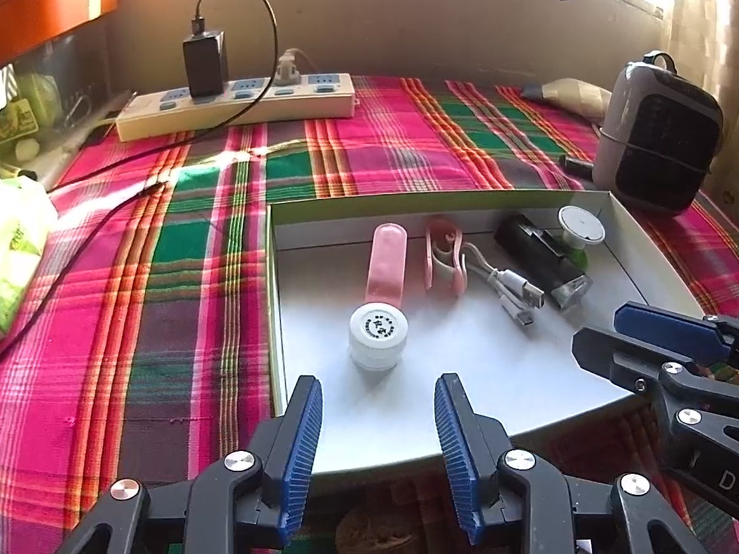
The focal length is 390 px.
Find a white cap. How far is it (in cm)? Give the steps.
Location: (378, 328)
Opposite edges: (378, 302), (378, 369)
Size in pixels = 369 - 302 = 67 px
Real size: about 3.1 cm
Depth = focal length * real size / size in pixels = 390 * 3.1 / 67 = 18.0 cm
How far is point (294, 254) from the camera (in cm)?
22.6
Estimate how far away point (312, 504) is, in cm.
13.8
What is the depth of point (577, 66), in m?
0.521
